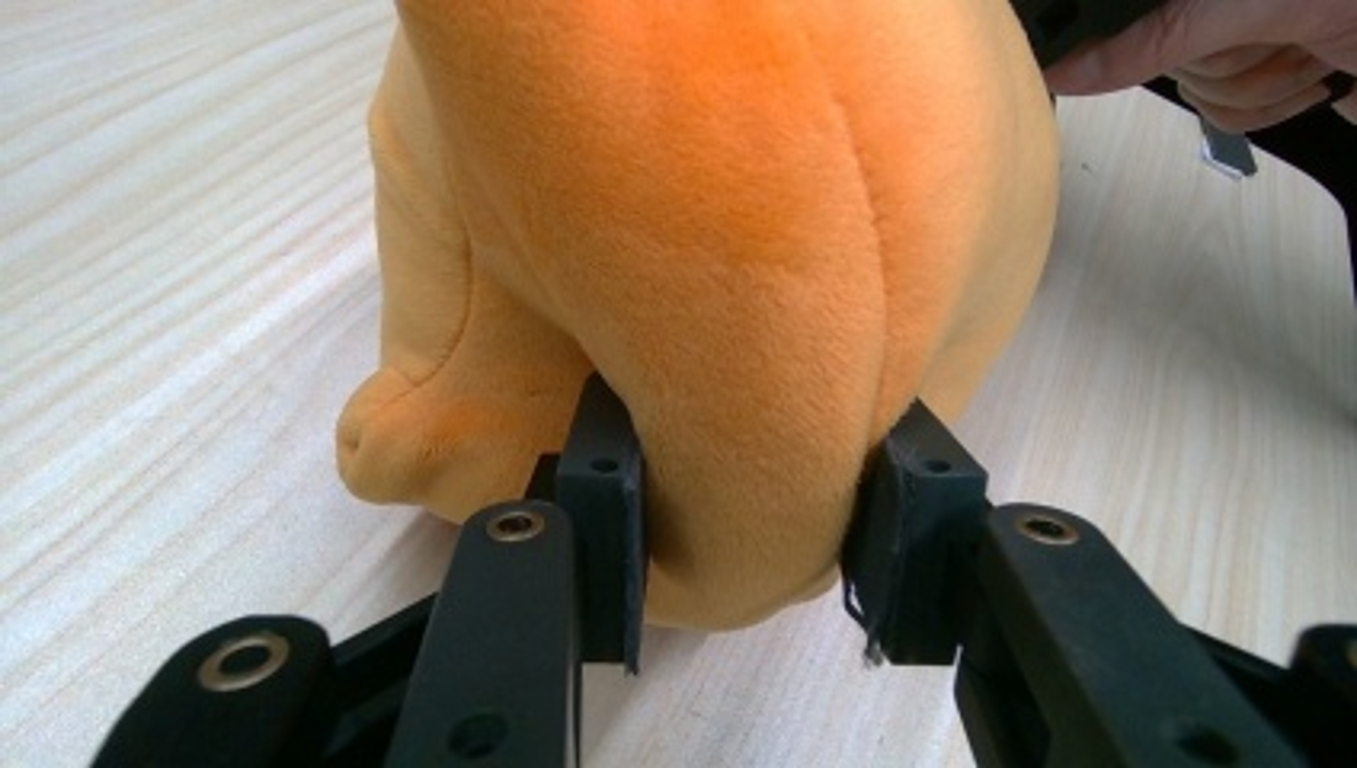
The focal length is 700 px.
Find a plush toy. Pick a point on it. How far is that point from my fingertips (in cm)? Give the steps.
Where the fingertips would meet: pixel (738, 430), depth: about 11.4 cm
Plush toy: pixel (718, 193), depth: about 6.8 cm
Forward = object depth - fingertip depth = 6.8 - 11.4 = -4.6 cm
Right of the fingertips: about -0.6 cm
Down from the fingertips: about -2.6 cm
Straight-line distance = sqrt(forward^2 + right^2 + down^2) = sqrt((-4.6)^2 + (-0.6)^2 + (-2.6)^2) = 5.3 cm
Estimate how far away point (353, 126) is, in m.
0.204
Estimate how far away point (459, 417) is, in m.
0.104
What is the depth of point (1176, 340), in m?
0.241
